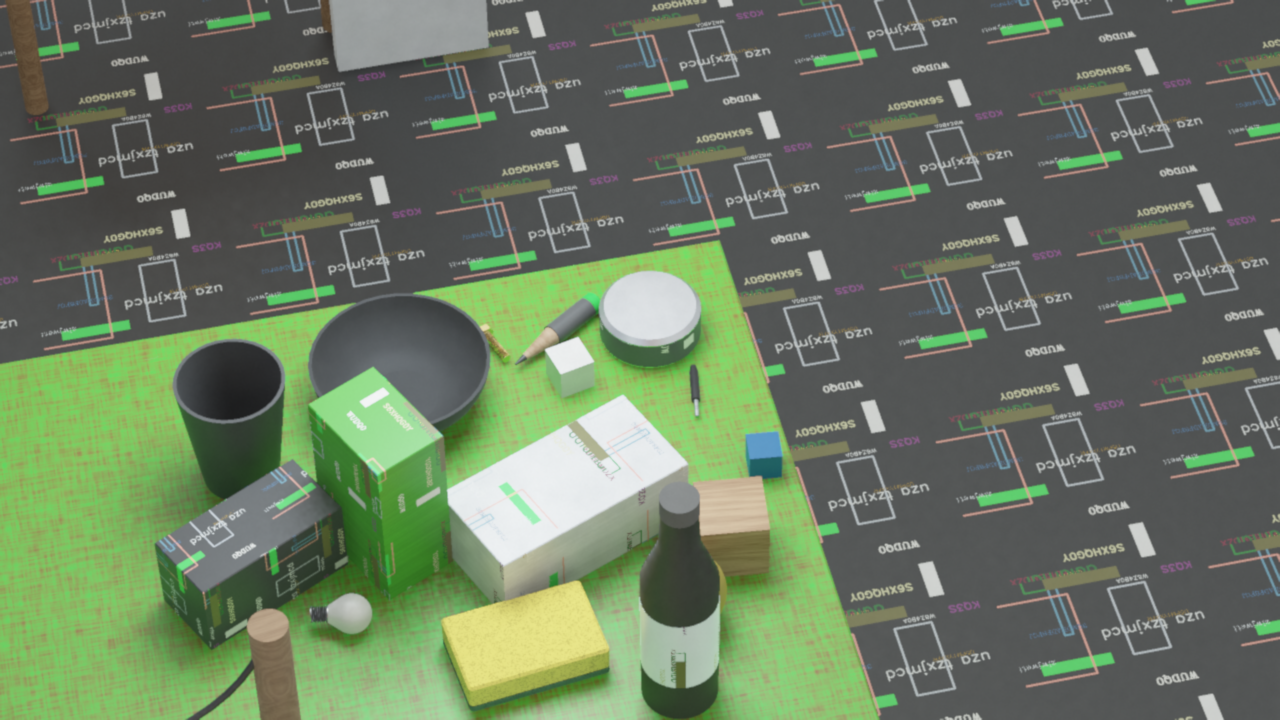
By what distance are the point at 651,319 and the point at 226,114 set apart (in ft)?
4.99

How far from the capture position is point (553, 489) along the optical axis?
2.90 m

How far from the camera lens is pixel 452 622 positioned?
286.0 cm

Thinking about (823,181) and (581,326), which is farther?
(823,181)

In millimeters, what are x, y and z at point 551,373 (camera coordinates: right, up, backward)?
(-73, -11, -3054)

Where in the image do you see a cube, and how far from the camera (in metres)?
(569, 367), 3.033 metres

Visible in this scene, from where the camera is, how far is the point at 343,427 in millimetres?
2828

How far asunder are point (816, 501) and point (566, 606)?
1217mm

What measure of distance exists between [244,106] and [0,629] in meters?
1.67

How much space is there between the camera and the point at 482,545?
9.402 ft

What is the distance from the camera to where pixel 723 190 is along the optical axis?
437.8 centimetres

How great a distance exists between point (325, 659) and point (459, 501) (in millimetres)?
161

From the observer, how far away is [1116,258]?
4298 mm

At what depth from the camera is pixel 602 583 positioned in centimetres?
292.1

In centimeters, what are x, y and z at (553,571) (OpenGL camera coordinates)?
(-6.8, -16.6, -289.5)

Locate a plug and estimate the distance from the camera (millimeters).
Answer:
[695, 388], 3047 millimeters

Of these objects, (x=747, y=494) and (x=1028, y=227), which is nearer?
(x=747, y=494)

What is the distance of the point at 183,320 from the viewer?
424.7 centimetres

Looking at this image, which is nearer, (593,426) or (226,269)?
(593,426)
